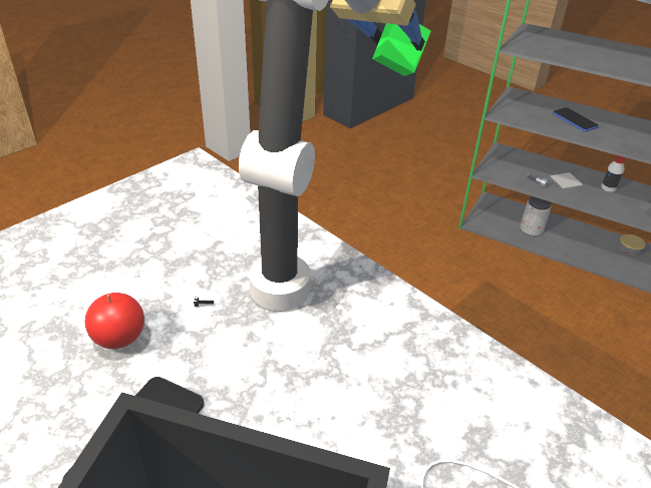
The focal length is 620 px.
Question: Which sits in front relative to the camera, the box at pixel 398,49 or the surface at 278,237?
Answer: The surface at 278,237

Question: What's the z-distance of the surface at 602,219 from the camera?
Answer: ~2.370 meters

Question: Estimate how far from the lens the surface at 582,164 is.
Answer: ~2.671 meters

